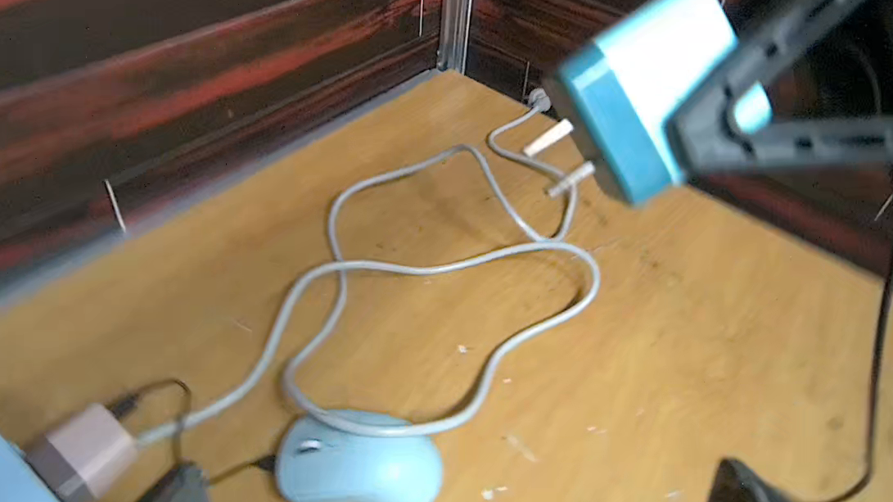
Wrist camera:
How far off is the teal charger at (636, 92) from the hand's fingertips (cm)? 9.2 centimeters from the fingertips.
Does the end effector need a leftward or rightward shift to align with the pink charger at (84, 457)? Hmm, left.
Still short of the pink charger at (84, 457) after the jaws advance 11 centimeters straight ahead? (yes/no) Yes
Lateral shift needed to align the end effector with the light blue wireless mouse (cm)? Approximately 5.5 centimeters left.
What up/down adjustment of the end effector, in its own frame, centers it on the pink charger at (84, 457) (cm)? The gripper should go 20.5 centimeters down.
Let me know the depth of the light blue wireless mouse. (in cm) About 34.7 centimeters from the camera.
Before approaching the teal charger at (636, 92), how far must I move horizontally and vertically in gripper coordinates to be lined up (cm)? Move 4.6 centimeters right and 4.4 centimeters up.
